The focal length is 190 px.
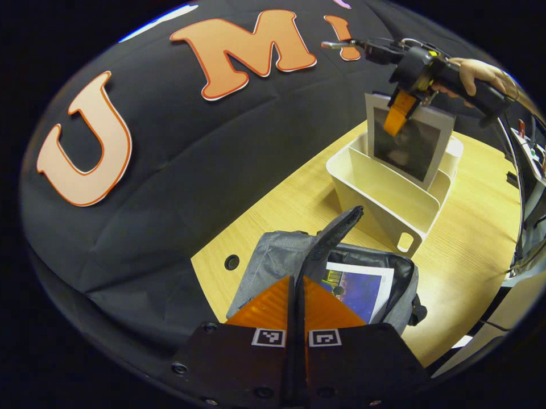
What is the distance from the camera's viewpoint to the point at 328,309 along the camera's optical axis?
0.086 metres

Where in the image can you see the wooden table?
(475,238)

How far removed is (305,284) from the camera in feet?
0.393

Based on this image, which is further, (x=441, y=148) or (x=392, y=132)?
(x=392, y=132)

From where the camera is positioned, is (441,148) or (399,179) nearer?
(441,148)

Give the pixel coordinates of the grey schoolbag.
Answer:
(276, 258)

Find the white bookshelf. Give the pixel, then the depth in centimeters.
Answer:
(384, 196), 38.4 centimeters

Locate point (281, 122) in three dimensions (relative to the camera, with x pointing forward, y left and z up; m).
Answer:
(0.493, -0.021, 0.277)

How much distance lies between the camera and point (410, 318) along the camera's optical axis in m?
0.200

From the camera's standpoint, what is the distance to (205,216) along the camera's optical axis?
543mm

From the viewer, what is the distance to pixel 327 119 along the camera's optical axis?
59.3cm

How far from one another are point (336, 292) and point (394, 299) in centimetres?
12.4

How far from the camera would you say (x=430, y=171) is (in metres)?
0.250

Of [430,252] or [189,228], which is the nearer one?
[430,252]

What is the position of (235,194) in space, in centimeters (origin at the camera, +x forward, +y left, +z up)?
(57.0, 11.9, 3.6)

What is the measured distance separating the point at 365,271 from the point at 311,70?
648mm

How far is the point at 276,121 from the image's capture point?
479mm

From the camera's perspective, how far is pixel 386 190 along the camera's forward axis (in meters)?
0.363

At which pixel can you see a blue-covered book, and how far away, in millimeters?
[361, 287], 292 millimeters

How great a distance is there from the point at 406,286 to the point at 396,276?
3.5 centimetres

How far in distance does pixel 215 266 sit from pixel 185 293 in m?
0.230
